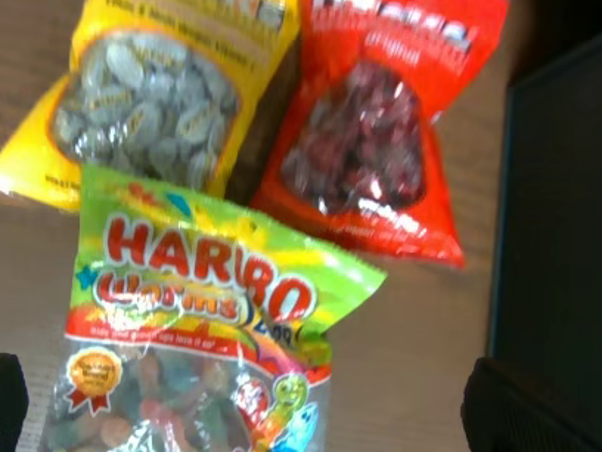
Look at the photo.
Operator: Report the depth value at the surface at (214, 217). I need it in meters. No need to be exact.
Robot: 0.21
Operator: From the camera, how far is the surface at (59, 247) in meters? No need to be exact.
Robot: 0.23
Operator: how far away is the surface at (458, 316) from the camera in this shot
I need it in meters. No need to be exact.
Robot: 0.28
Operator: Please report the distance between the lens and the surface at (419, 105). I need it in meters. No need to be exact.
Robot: 0.25
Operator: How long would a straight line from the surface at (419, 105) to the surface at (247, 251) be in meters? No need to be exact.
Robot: 0.11
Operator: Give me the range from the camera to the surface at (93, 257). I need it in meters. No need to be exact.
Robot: 0.21
